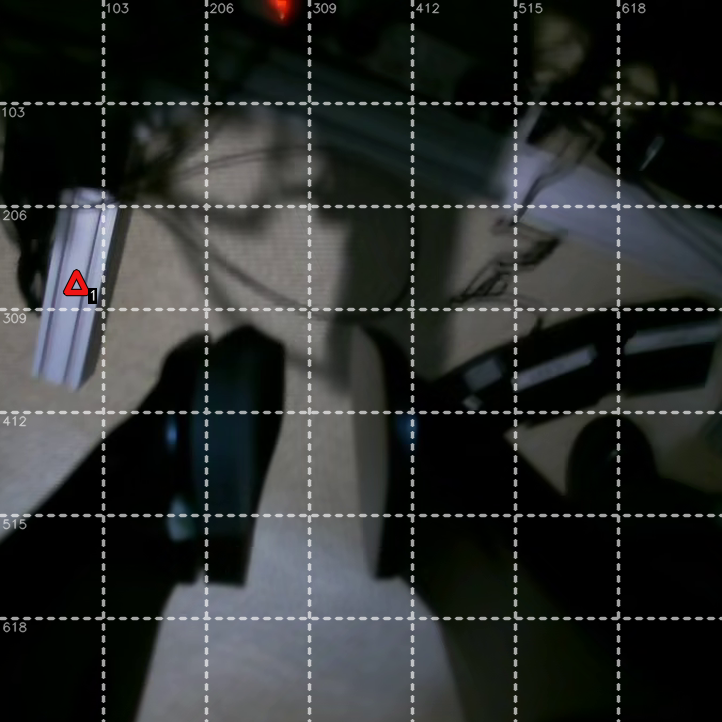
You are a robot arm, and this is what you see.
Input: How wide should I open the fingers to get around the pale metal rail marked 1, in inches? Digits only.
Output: 2.4
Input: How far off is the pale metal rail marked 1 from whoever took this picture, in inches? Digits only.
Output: 21.0
